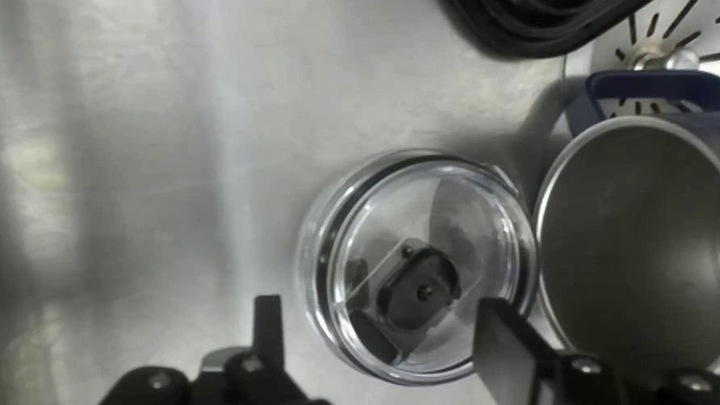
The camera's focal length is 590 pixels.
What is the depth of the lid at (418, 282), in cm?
20.4
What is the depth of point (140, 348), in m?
0.206
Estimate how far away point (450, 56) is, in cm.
20.8
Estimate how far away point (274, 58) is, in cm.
19.6
